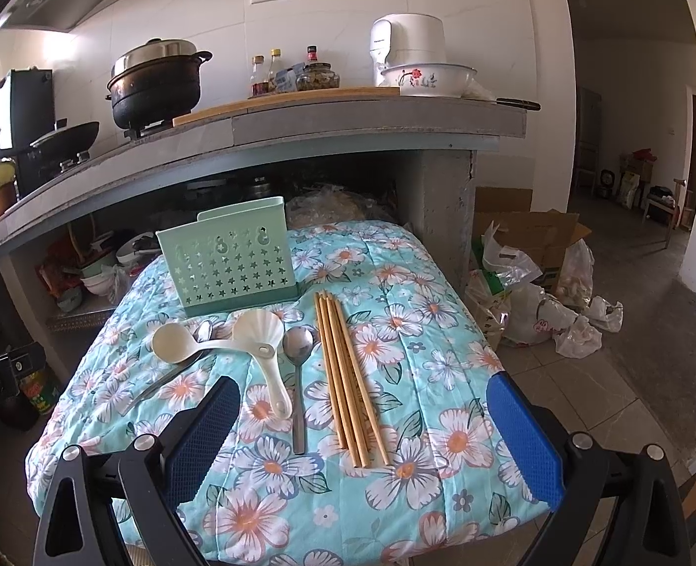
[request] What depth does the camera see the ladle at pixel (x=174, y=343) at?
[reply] around 355 mm
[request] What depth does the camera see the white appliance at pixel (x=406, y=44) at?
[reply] around 663 mm
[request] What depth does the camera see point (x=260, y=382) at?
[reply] around 306 mm
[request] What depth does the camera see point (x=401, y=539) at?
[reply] around 156 mm
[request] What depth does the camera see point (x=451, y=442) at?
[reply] around 221 mm
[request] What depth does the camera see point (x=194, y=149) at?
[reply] around 492 mm
